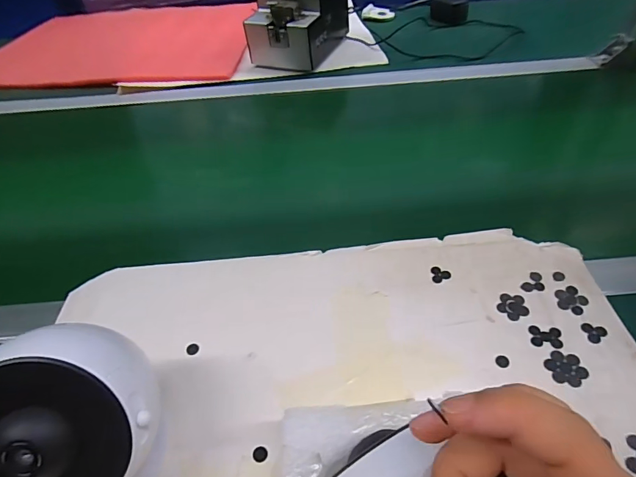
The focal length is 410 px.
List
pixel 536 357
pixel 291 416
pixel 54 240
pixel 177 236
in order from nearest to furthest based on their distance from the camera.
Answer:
pixel 291 416, pixel 536 357, pixel 54 240, pixel 177 236

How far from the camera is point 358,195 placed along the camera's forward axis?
1367 millimetres

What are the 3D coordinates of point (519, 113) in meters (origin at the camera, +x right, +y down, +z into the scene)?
(0.625, -0.387, 1.259)

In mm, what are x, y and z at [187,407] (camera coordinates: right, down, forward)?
(-99, 129, 319)

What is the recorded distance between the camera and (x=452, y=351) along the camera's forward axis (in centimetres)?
34.1

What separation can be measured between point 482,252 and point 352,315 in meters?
0.146

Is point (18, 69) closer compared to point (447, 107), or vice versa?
point (18, 69)

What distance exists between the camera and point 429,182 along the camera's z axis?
1377mm

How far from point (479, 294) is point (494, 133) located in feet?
3.540

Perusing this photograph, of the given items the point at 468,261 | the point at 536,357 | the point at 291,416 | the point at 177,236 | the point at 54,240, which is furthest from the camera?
the point at 177,236

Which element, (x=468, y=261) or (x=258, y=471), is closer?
(x=258, y=471)

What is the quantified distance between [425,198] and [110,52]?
0.985 metres

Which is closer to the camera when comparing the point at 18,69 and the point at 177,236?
the point at 18,69

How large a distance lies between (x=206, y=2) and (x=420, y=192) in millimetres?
838

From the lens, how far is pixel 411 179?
137.8 cm

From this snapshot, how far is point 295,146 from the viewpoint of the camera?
1.264 m

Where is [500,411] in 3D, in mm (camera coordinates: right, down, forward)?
(55, 52, 123)

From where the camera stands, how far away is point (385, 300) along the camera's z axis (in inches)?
14.88

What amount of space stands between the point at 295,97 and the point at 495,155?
2.155 feet

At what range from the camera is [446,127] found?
1316 millimetres

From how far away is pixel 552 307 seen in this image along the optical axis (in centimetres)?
35.9

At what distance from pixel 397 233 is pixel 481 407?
1.320 meters

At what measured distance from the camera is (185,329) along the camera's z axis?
14.60 inches
